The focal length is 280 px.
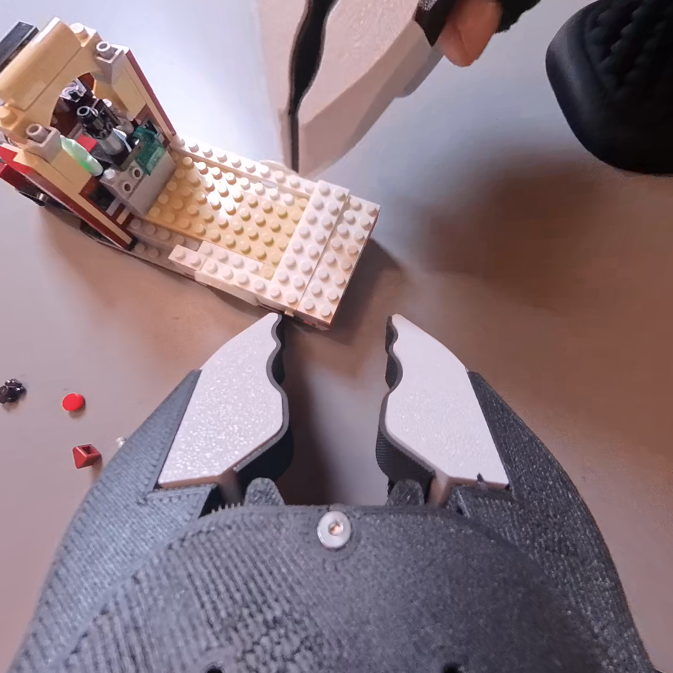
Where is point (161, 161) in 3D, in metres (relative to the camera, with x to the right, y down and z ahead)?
(-0.083, -0.083, 0.133)

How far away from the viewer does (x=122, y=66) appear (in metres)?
0.107

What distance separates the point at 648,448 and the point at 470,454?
0.136 m

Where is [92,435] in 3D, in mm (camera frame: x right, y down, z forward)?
(-114, 46, 131)

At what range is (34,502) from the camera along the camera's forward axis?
12.4 cm

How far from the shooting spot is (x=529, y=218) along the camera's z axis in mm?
162

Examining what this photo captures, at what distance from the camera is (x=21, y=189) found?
133 millimetres

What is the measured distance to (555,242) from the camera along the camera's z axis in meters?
0.159

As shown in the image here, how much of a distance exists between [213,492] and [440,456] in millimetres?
51

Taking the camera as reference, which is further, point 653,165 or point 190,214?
point 653,165

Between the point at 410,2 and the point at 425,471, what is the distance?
0.114 m

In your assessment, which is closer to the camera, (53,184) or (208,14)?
(53,184)

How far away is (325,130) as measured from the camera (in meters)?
0.095

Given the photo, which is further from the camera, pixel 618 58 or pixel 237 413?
pixel 618 58

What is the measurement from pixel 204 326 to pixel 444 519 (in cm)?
13.3

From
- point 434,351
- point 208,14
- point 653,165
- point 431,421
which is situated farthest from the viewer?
point 208,14

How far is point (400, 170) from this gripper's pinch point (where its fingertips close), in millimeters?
101

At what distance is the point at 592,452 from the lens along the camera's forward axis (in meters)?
0.133

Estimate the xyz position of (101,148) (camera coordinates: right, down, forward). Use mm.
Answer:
(-96, -77, 115)

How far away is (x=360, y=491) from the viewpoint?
0.128m

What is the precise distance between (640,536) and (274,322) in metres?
0.185

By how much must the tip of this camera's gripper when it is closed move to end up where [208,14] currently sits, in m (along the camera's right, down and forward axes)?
(-0.089, -0.214, 0.052)

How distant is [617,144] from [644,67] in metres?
0.047

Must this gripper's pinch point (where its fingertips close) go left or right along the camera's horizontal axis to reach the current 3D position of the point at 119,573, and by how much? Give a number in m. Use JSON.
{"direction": "left", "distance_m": 0.036}

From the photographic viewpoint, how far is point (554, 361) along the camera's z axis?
14.3 cm

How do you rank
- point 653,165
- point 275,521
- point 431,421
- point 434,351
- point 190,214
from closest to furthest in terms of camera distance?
point 275,521
point 431,421
point 434,351
point 190,214
point 653,165

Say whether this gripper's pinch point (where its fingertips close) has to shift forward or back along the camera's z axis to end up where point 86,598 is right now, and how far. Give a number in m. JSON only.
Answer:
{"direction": "back", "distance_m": 0.099}
